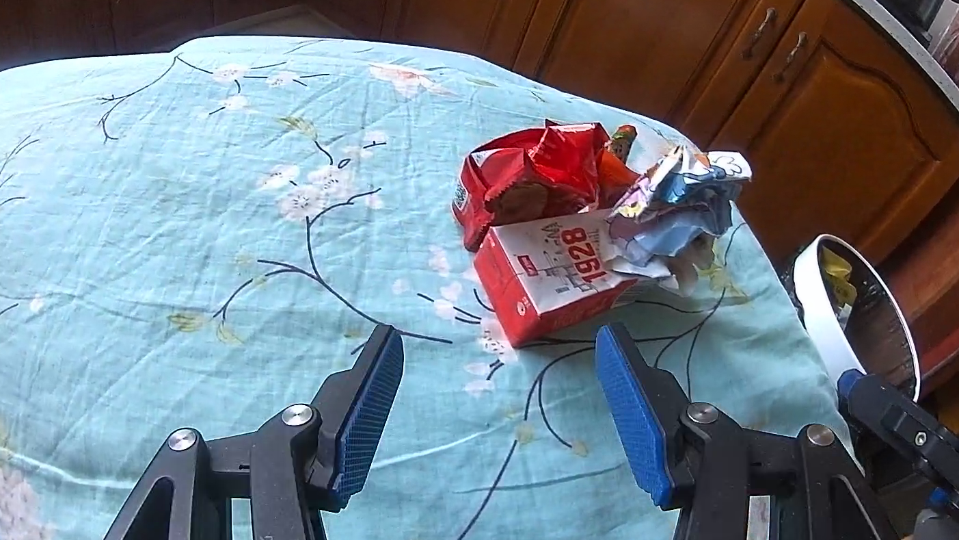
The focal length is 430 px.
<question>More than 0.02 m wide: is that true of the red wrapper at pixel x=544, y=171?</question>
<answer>Yes</answer>
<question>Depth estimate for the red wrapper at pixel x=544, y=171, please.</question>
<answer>0.200 m</answer>
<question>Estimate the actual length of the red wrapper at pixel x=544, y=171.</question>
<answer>0.087 m</answer>
